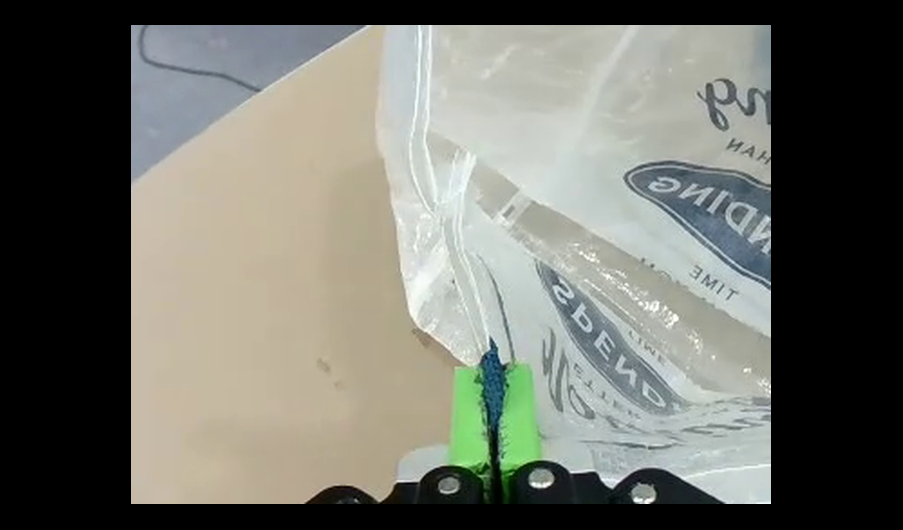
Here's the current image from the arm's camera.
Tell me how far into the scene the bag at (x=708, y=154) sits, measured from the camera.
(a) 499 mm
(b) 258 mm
b
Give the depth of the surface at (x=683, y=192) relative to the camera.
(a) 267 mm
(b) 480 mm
a
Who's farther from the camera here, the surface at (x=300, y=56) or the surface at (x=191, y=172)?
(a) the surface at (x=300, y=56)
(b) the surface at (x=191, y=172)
a
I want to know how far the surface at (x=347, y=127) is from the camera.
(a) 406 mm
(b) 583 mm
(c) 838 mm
a
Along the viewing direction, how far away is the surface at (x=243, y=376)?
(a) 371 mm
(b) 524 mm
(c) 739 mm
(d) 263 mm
a
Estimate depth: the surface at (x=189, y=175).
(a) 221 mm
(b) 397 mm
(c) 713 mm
b
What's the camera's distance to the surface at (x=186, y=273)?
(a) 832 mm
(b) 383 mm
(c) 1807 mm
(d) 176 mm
b
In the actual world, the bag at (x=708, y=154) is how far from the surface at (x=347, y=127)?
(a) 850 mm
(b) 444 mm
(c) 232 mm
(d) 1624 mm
c
